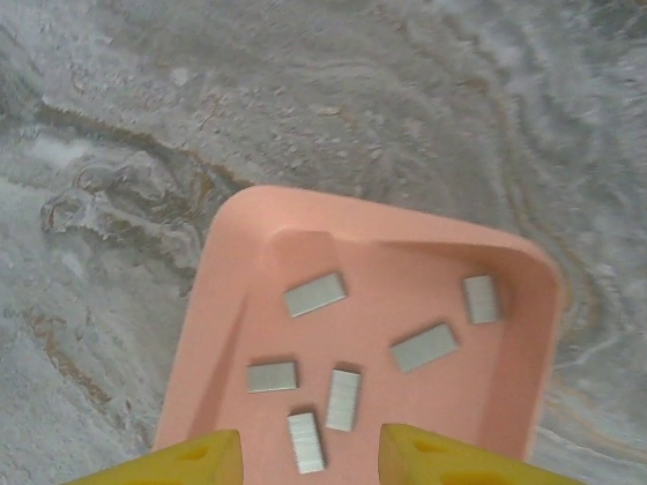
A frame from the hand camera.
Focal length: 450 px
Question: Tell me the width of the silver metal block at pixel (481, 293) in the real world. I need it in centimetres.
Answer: 1.3 centimetres.

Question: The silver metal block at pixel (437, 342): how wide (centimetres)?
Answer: 1.2 centimetres.

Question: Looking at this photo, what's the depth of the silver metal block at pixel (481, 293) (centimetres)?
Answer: 19.1 centimetres.

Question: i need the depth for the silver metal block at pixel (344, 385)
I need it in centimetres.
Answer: 20.0 centimetres.

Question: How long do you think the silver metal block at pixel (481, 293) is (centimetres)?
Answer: 2.0 centimetres.

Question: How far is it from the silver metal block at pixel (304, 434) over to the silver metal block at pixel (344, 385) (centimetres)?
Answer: 2.9 centimetres.

